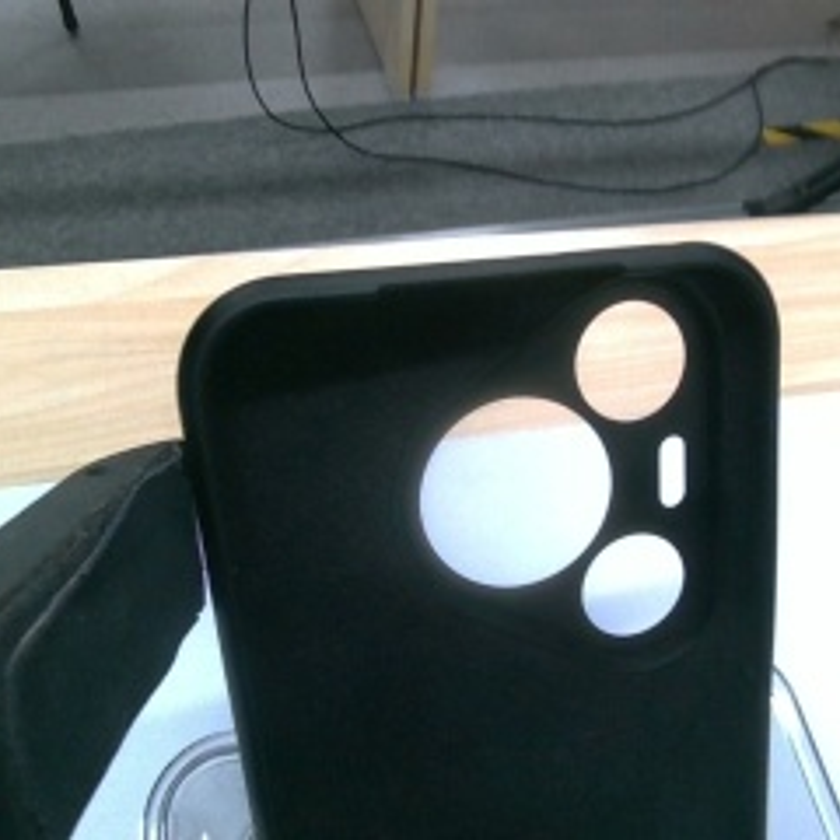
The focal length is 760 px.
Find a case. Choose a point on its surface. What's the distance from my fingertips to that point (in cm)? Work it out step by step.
Where the fingertips would meet: at (539, 469), depth ≈ 11.4 cm
Case: at (397, 698), depth ≈ 9.7 cm
Ahead = object depth - fingertip depth = 9.7 - 11.4 = -1.7 cm
Right of the fingertips ≈ -1.9 cm
Down from the fingertips ≈ 2.8 cm
Straight-line distance = √(ahead² + right² + down²) = √((-1.7)² + (-1.9)² + 2.8²) = 3.8 cm
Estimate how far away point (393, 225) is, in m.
1.260
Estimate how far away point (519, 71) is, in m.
1.527
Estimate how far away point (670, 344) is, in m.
0.270
